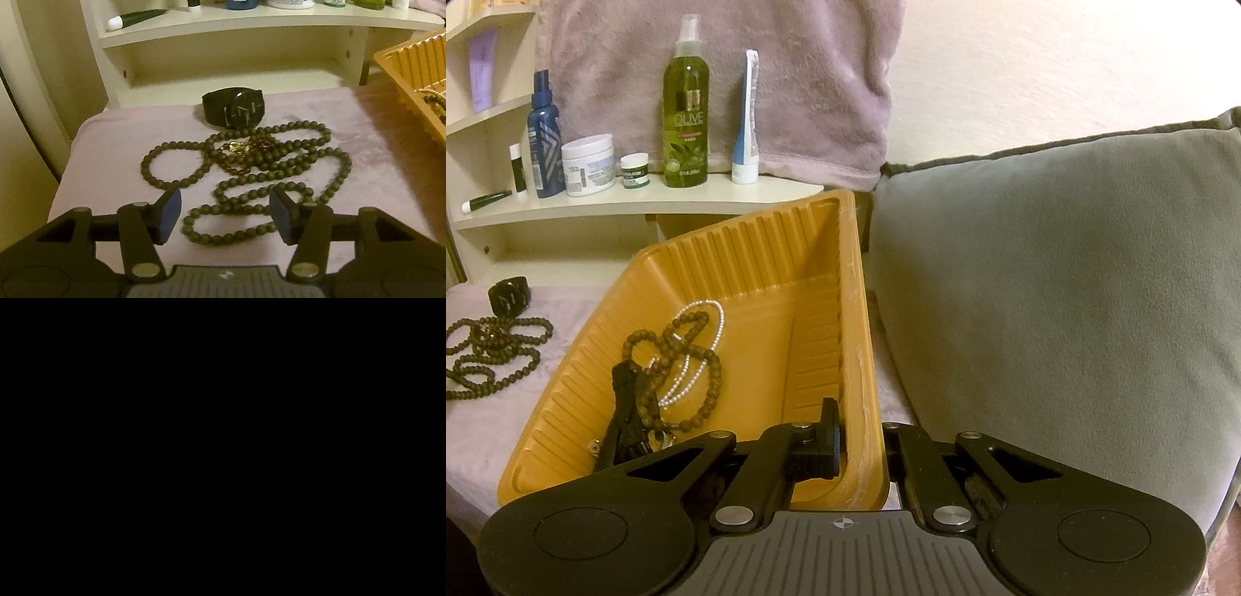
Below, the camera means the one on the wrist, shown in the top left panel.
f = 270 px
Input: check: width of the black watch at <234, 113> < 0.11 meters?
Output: Yes.
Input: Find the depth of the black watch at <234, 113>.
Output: 25.8 centimeters.
